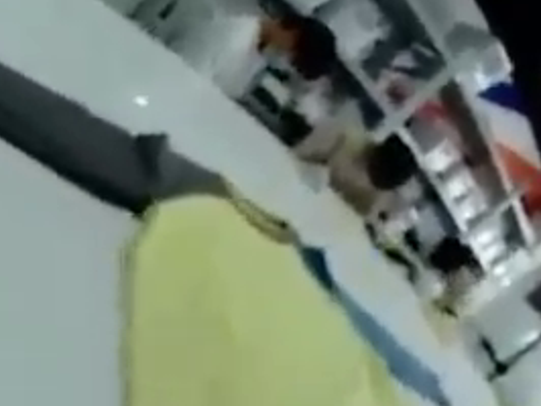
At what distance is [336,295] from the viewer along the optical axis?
1.896ft

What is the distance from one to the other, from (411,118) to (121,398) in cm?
353.1

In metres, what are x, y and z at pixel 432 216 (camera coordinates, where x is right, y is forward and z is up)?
(1.612, 4.110, -0.086)

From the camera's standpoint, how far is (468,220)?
366.1cm

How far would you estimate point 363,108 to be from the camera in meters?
3.378

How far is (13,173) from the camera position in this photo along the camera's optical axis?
236 millimetres

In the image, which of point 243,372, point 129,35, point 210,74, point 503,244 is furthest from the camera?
point 503,244

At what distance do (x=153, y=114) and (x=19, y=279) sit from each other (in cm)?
40.2

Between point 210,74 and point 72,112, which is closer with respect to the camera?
point 72,112

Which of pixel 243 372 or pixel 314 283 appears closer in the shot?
pixel 243 372

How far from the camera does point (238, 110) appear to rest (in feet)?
4.037

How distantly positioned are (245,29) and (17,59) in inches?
49.00

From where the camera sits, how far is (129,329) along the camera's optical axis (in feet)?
0.717

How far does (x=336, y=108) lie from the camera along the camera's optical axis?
3.370 metres

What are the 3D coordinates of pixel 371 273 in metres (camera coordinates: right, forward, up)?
(0.238, 0.988, -0.159)

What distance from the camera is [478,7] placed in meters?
3.130

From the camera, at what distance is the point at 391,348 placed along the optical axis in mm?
640

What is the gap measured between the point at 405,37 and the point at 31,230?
330.1cm

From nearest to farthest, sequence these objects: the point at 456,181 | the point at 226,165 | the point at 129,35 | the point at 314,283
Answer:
the point at 314,283 → the point at 226,165 → the point at 129,35 → the point at 456,181

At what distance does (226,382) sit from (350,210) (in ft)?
4.506

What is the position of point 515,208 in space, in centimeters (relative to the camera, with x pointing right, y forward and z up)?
(231.3, 362.3, 4.6)

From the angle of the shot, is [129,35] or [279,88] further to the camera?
[279,88]

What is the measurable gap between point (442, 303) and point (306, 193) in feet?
3.263
